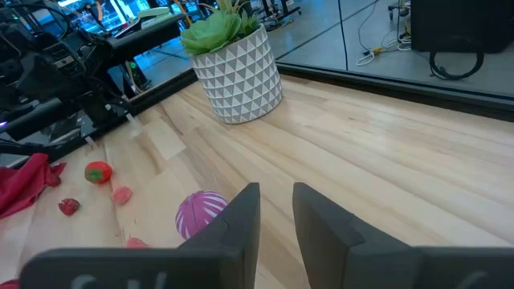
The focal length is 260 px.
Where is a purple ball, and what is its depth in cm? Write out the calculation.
Location: (204, 204)
Endpoints: (178, 230), (216, 192)
Apparent size = √((216 - 178)² + (230 - 192)²) = 54 px
True size ≈ 5.2 cm
Distance from the camera = focal length · true size / apparent size = 260 · 5.2 / 54 = 25.0 cm
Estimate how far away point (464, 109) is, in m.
0.282
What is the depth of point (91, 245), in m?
0.326
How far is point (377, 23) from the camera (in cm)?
295.9
